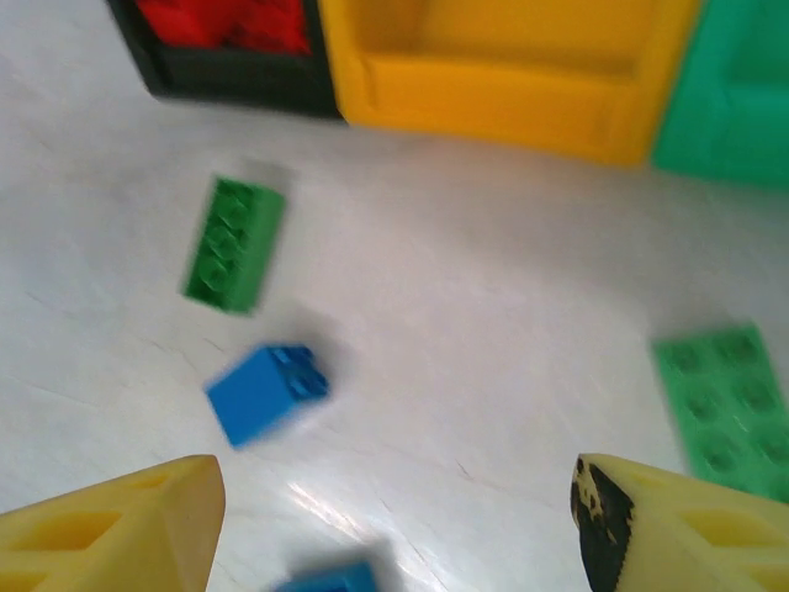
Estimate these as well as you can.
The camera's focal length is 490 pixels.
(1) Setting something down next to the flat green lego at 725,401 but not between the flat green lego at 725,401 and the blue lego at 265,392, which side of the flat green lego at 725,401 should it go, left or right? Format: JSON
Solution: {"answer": "right"}
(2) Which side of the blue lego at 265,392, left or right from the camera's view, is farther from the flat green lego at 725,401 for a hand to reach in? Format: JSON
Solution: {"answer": "left"}
